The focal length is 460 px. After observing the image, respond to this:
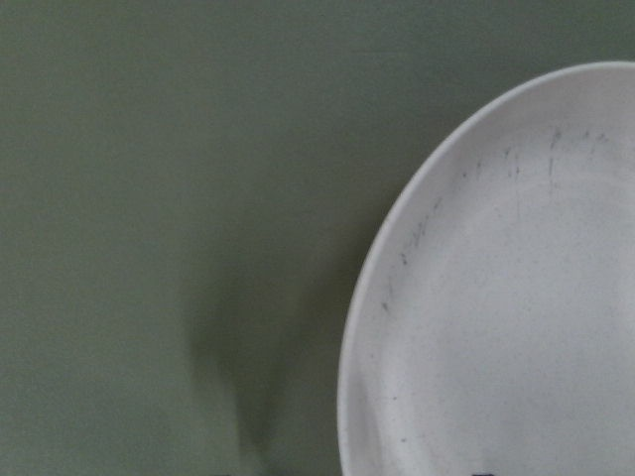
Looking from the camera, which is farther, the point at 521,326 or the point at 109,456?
the point at 521,326

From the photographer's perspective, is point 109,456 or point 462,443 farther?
point 462,443

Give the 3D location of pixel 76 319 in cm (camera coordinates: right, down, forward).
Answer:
(-7.5, 2.5, 14.3)

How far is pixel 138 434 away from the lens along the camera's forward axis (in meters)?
0.15

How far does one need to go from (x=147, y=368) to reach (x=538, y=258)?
0.15 metres

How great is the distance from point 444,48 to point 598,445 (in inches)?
6.81

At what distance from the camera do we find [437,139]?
0.569 ft

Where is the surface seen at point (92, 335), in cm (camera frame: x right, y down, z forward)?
(-7.1, 3.0, 14.5)

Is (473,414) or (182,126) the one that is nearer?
(182,126)

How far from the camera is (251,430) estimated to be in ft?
0.52

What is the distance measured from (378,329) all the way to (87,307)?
94 millimetres

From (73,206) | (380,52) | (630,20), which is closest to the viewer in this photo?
(73,206)

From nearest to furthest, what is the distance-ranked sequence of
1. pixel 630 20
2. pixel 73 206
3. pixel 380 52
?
pixel 73 206
pixel 380 52
pixel 630 20

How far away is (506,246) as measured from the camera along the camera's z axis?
178mm

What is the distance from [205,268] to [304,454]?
0.248 feet

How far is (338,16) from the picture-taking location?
0.16 metres

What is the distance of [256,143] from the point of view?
15.6 centimetres

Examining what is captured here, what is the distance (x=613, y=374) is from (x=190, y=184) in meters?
0.18

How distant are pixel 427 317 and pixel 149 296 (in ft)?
0.32

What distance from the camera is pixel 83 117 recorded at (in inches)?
5.57

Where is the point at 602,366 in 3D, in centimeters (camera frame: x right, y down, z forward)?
(11.8, 5.2, 19.0)

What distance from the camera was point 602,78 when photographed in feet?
0.54

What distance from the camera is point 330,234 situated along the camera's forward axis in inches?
6.45
